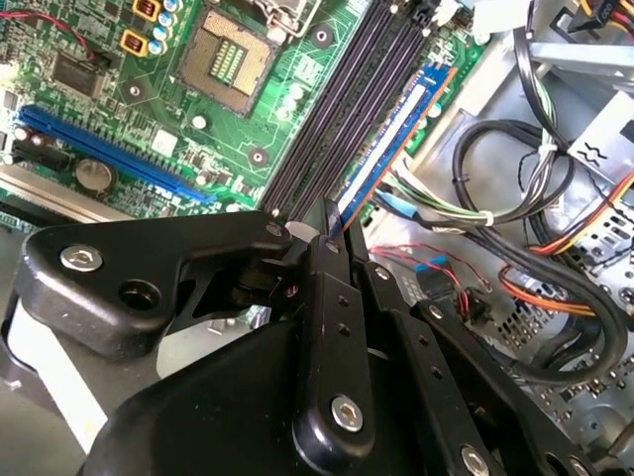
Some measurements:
Q: If I'm looking through this camera, how far away is the surface at (165, 79) in metres?
A: 0.213
Q: How far is the surface at (23, 450) from where the picture was taken in metres?
A: 0.156
Q: depth from camera for the surface at (304, 91)
(in metres)
A: 0.219
Q: Work out how far the surface at (71, 32) is from the surface at (590, 236). (in metres)
A: 0.349
Q: Looking at this photo, what's the depth of the surface at (335, 79) in metres?
A: 0.213
Q: what is distance of the surface at (71, 32) to the camera
(in metres)
A: 0.201
Q: Depth of the surface at (95, 106) from the viewer in metres?
A: 0.218
